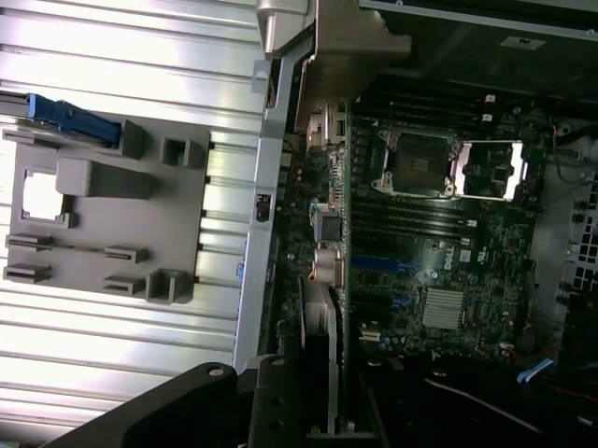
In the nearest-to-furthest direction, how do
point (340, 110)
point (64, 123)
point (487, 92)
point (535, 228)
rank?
1. point (340, 110)
2. point (64, 123)
3. point (487, 92)
4. point (535, 228)

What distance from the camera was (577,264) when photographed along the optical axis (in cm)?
42.6

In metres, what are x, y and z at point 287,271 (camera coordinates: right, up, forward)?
(-0.012, -0.048, 0.417)

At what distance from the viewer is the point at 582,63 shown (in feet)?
1.019

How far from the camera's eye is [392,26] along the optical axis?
282mm

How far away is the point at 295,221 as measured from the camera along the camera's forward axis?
413 mm

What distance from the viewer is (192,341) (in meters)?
0.442

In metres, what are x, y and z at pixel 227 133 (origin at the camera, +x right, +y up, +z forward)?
(-0.081, 0.110, 0.423)

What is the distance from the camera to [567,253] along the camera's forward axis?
43.3cm

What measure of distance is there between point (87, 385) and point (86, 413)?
3.6 cm

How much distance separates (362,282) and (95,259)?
0.309m

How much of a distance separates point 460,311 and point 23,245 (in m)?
0.494

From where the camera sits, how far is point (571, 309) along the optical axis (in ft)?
1.234

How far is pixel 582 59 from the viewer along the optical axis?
30.3 cm

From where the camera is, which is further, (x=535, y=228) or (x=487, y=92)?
(x=535, y=228)

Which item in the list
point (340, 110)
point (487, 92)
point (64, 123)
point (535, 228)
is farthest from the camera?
point (535, 228)

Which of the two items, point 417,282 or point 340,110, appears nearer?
point 340,110

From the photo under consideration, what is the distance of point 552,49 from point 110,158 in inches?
17.49

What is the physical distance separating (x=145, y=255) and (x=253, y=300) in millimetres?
218

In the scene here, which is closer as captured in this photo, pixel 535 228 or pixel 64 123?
pixel 64 123

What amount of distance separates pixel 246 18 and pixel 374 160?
0.216m

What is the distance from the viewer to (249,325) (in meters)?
0.269

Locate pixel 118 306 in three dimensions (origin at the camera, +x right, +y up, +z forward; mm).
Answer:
(-216, -94, 439)
